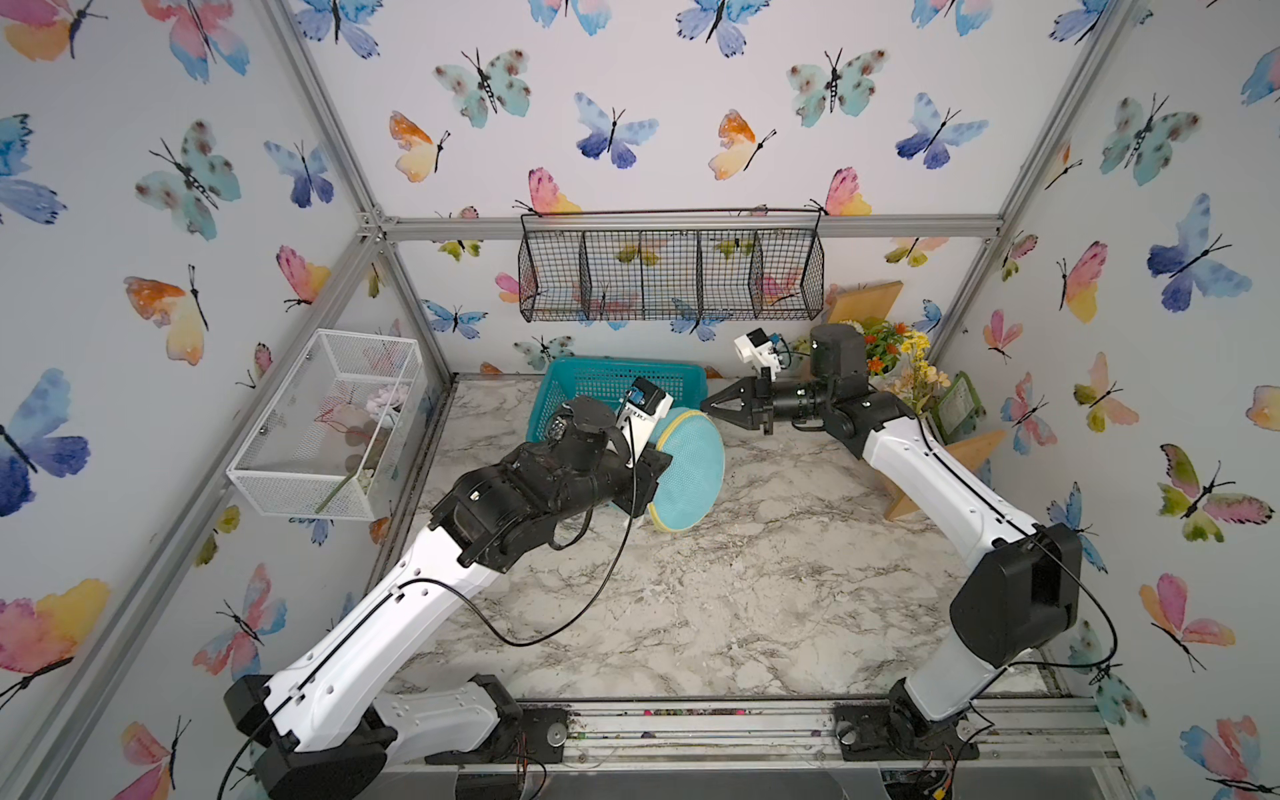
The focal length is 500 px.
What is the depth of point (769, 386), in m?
0.663
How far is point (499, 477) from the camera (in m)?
0.449
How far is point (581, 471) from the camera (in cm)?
46.4
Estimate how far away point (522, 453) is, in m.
0.463
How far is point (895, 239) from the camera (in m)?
1.007
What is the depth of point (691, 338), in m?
1.175
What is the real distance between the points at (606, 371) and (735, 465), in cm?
40.6
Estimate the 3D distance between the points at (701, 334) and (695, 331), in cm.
1.5
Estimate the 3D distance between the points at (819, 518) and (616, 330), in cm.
60.5
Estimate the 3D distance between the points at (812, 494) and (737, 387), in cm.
42.3
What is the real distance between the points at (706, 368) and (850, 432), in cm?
65.2
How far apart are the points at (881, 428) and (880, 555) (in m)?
0.461
